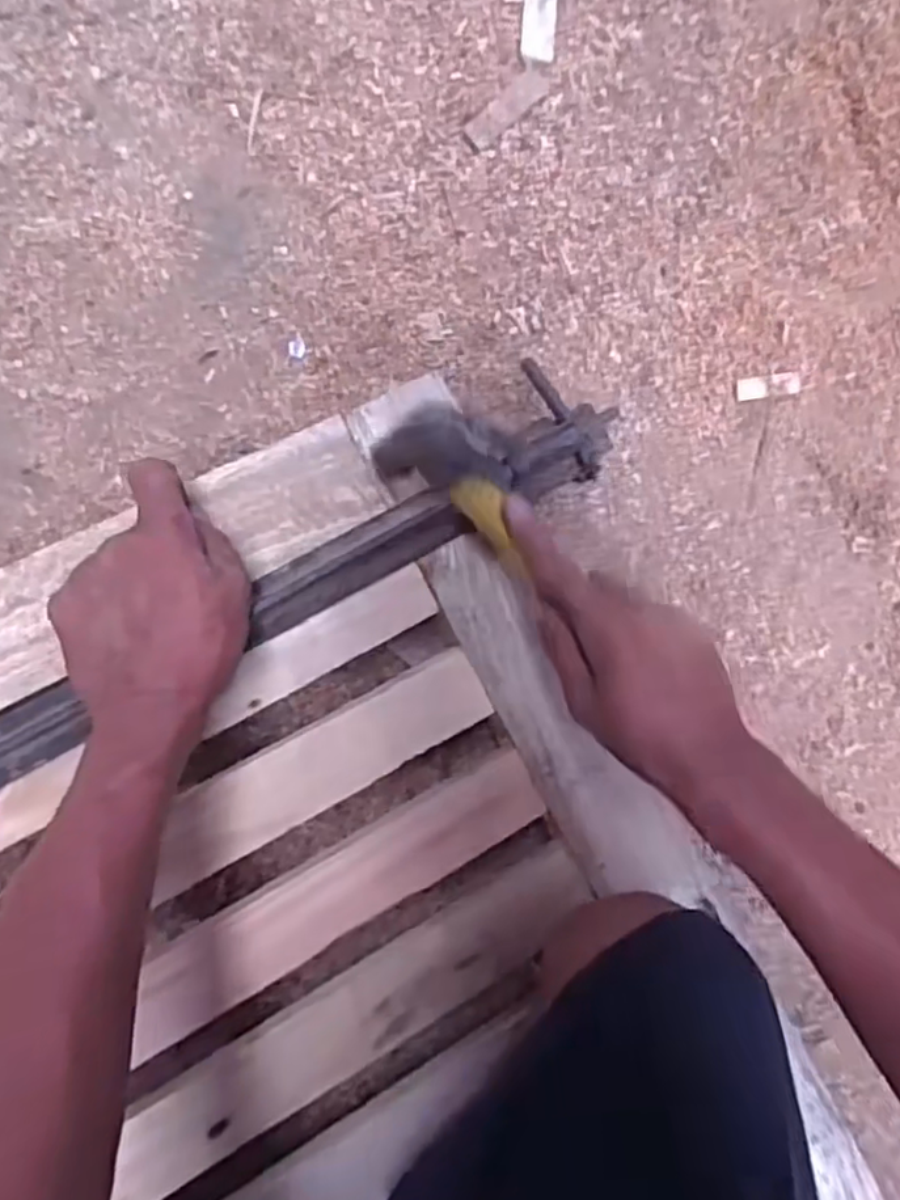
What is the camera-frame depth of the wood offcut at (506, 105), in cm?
61.5
